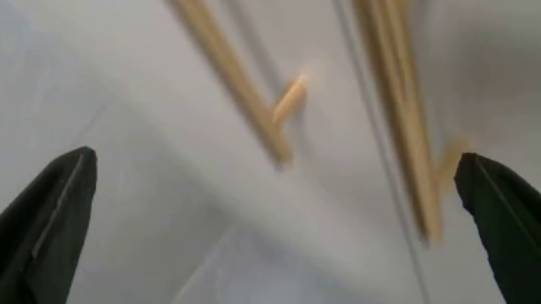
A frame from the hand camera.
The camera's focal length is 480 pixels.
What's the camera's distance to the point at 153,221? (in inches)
29.1 inches
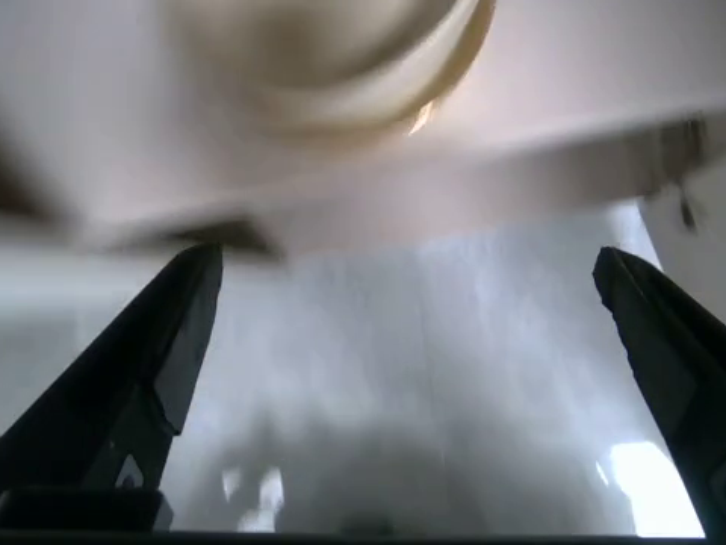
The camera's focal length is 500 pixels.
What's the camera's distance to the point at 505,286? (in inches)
24.7 inches
